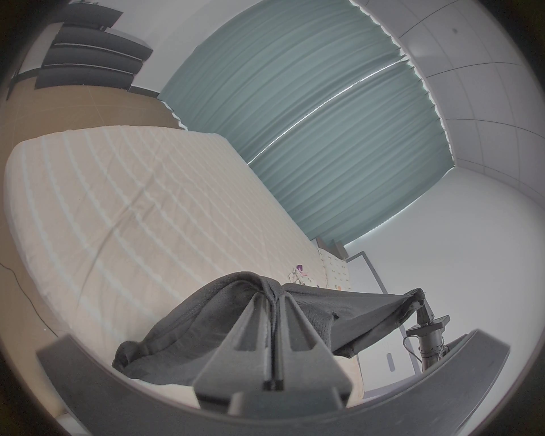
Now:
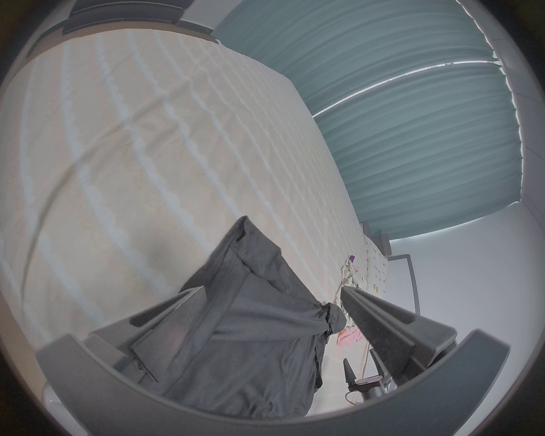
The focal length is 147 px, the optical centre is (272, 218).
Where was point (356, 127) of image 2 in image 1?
[286, 162]
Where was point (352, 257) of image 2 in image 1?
[299, 266]
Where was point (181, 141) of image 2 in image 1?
[157, 212]
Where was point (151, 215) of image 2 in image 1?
[151, 250]
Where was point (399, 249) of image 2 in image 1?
[354, 249]
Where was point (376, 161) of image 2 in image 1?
[309, 184]
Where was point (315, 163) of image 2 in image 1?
[249, 203]
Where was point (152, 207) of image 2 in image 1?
[151, 246]
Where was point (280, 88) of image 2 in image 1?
[215, 150]
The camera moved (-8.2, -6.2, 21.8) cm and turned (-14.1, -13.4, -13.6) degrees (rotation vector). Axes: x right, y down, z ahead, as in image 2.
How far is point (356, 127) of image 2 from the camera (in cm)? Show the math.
Match in image 1: (286, 162)
Lens distortion: too large to triangulate
Estimated depth ≈ 111.3 cm
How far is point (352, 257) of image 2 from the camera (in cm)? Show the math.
Match in image 1: (299, 266)
Lens distortion: too large to triangulate
Estimated depth ≈ 71.4 cm
